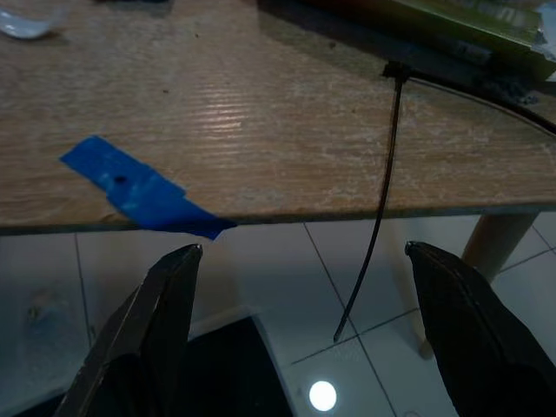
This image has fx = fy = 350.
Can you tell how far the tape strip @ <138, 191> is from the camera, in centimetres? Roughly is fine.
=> Close to 14 cm.
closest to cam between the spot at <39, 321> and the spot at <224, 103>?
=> The spot at <224, 103> is closer to the camera.
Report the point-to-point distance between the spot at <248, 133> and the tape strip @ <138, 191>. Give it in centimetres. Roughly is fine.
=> It's about 5 cm.
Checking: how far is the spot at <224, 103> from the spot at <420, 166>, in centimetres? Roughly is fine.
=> Around 9 cm.
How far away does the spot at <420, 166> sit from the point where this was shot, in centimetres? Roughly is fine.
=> Somewhere near 15 cm.
